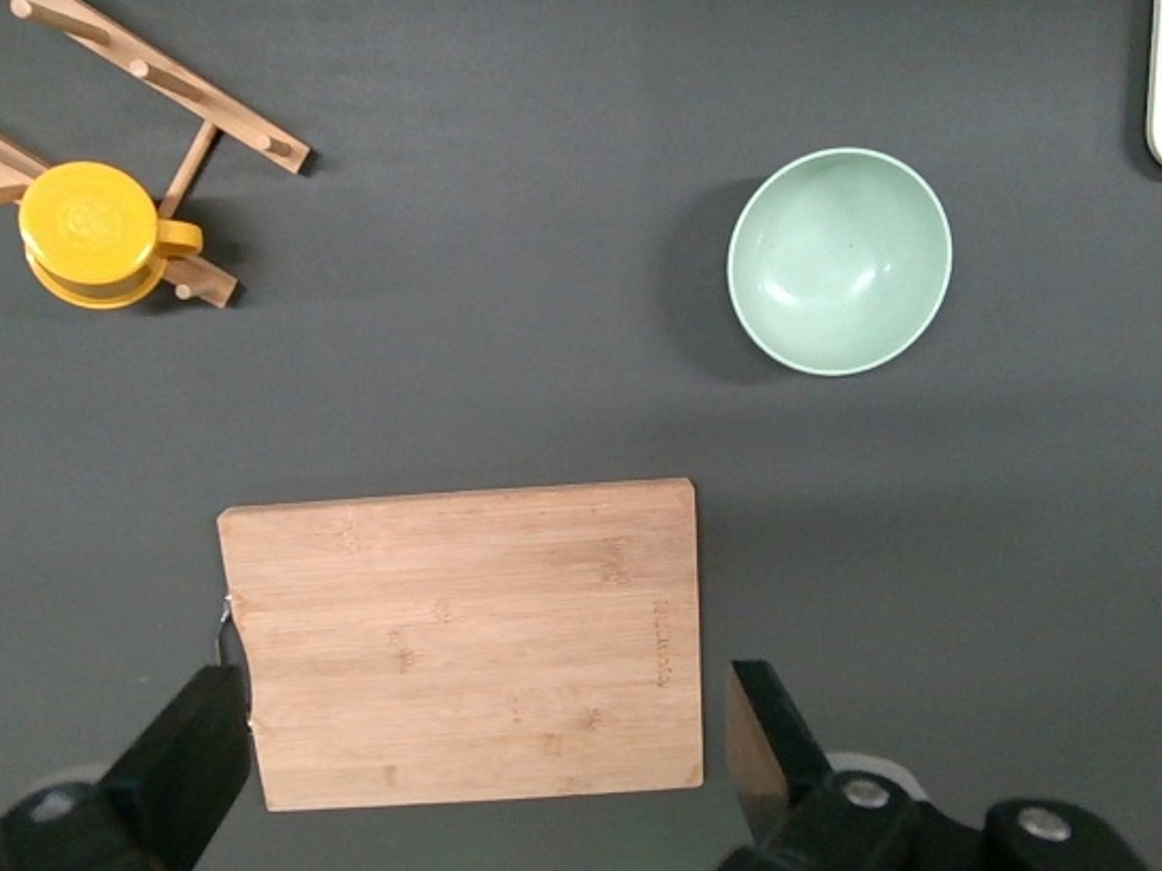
### Can I get the width of the pale green bowl, in cm? Just the number.
13.3

### Which one's nearer, the yellow cup or the pale green bowl?
yellow cup

### Estimate depth: the wooden cutting board. Answer in cm. Just the number.
58.6

